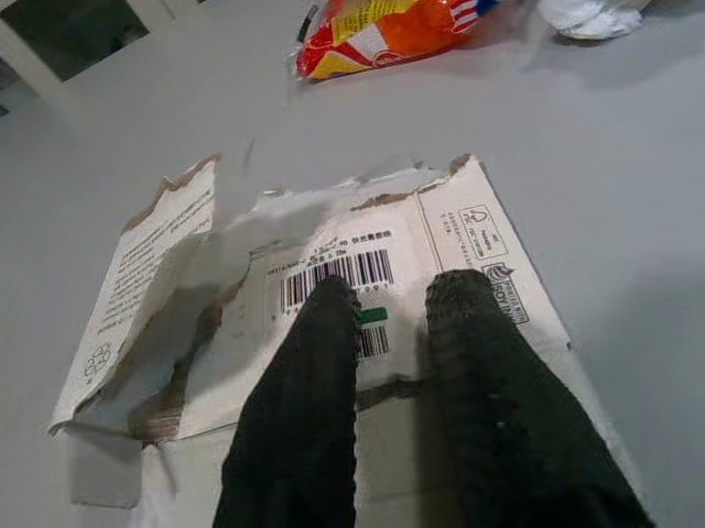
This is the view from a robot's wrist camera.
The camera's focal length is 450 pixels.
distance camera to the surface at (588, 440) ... 65 mm
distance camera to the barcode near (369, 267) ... 126 mm
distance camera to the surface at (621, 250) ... 98 mm
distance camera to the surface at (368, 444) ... 90 mm
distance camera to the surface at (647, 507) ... 69 mm
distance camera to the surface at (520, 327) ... 96 mm
